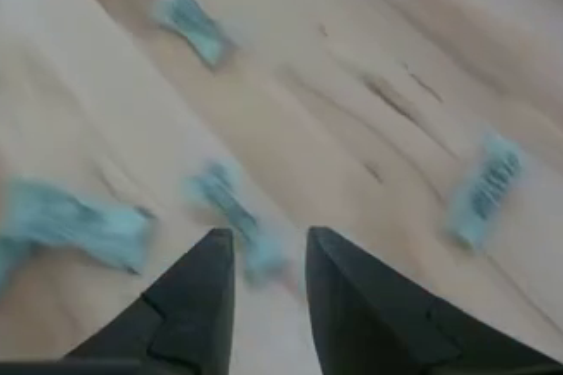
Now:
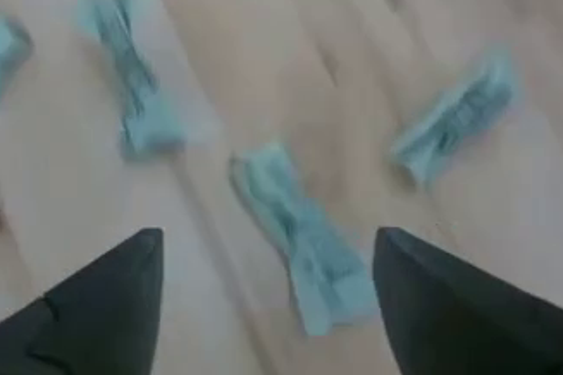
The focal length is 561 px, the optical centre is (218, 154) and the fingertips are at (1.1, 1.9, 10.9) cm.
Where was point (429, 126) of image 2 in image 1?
[466, 200]
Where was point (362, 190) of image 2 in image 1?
[431, 262]
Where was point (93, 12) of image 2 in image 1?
[198, 185]
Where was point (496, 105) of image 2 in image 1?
[514, 172]
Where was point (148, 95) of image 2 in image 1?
[256, 234]
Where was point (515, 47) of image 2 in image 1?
[511, 124]
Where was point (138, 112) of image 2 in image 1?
[251, 248]
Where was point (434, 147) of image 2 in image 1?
[475, 215]
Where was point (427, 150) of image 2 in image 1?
[471, 219]
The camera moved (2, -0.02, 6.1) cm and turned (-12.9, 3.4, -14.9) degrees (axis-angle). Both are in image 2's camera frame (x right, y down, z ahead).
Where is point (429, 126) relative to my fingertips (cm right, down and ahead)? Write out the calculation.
Match in image 1: (466, 200)
Lens distortion: small
With the camera's turn undone = (466, 200) rotated by (12.9, -3.4, 14.9) degrees = (423, 131)
Parallax in x = 423 − 429 = -6 px, too small to triangulate
Depth by eye ≈ 17.7 cm
Right of the camera = (x − centre x) × depth ÷ focal length = (429 − 218) × 17.7 ÷ 561 = 6.7 cm
Down from the camera = (y − centre y) × depth ÷ focal length = (126 − 154) × 17.7 ÷ 561 = -0.9 cm
From the fingertips = (right, down, depth) − fingertips = (6.7, -0.9, 17.7) − (1.1, 1.9, 10.9) = (5.6, -2.8, 6.8) cm
Between the fingers? no
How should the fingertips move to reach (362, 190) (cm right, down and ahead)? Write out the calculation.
Match in image 1: (431, 262)
Lens distortion: small, but there's too little parallax to triangulate reliably
Depth by eye ≈ 18.0 cm
Right of the camera = (x − centre x) × depth ÷ focal length = (362 − 218) × 18.0 ÷ 561 = 4.6 cm
Down from the camera = (y − centre y) × depth ÷ focal length = (190 − 154) × 18.0 ÷ 561 = 1.2 cm
From the fingertips = (right, down, depth) − fingertips = (4.6, 1.2, 18.0) − (1.1, 1.9, 10.9) = (3.5, -0.7, 7.1) cm
Between the fingers? no
